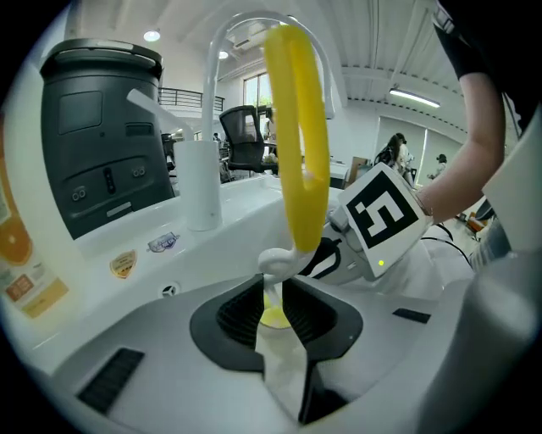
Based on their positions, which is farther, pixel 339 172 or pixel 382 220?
pixel 339 172

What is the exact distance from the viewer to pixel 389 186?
0.271ft

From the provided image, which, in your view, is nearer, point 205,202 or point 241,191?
point 205,202

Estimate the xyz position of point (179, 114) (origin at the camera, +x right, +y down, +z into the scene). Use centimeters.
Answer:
(-367.5, -399.3, 362.5)

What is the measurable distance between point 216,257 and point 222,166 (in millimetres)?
2532

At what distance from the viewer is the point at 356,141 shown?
10.555 ft

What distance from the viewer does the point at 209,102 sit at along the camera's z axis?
11.7cm

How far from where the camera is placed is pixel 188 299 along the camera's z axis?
0.197 feet

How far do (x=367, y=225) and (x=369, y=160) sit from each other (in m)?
4.526

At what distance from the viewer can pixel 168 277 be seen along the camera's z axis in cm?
10.9

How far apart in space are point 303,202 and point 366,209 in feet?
0.230

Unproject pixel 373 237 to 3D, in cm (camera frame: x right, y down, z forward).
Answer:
(8.9, 2.0, 9.4)

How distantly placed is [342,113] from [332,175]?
164.51 inches

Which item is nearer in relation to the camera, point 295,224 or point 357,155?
point 295,224

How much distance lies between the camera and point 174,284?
11.4 cm

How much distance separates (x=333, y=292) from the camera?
70 mm

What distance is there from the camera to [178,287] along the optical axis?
0.389ft
